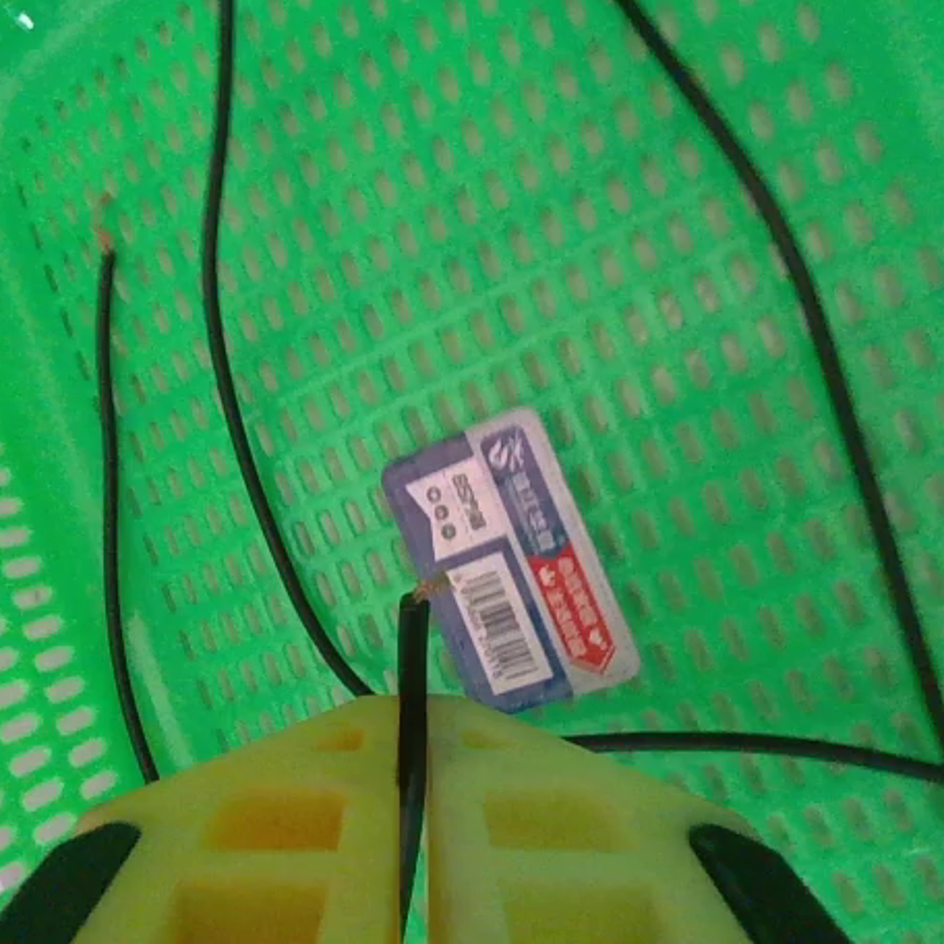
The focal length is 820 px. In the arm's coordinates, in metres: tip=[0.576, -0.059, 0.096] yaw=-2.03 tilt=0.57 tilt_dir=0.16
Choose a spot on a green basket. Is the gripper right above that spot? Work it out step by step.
Green basket: pixel (916, 158)
Where the gripper would land: (531, 619)
Offset right in the image ≈ 0.063 m
Offset up in the image ≈ 0.081 m
Image right, in the arm's axes = (cos(yaw), sin(yaw)) = (cos(-2.03), sin(-2.03)) = (-0.443, -0.896)
Image up, in the arm's axes = (-sin(yaw), cos(yaw)) = (0.896, -0.443)
Move = offset right * image right + offset up * image up = 0.063 * (-0.443, -0.896) + 0.081 * (0.896, -0.443) = (0.045, -0.092) m
New position = tip + move = (0.576, -0.059) + (0.045, -0.092) = (0.621, -0.151) m
Distance to move = sqrt(0.045^2 + (-0.092)^2) = 0.102 m
Lined up (within 0.02 m)? 0.102 >= 0.02, so no
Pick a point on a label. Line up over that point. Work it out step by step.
Label: pixel (510, 551)
Where the gripper would land: (531, 619)
Offset right in the image ≈ -0.004 m
Offset up in the image ≈ 0.013 m
Image right, in the arm's axes = (cos(yaw), sin(yaw)) = (cos(-2.03), sin(-2.03)) = (-0.443, -0.896)
Image up, in the arm's axes = (-sin(yaw), cos(yaw)) = (0.896, -0.443)
Move = offset right * image right + offset up * image up = -0.004 * (-0.443, -0.896) + 0.013 * (0.896, -0.443) = (0.013, -0.002) m
New position = tip + move = (0.576, -0.059) + (0.013, -0.002) = (0.589, -0.061) m
Distance to move = sqrt(0.013^2 + (-0.002)^2) = 0.013 m
Already lined up (within 0.02 m)? 0.013 < 0.02, so yes
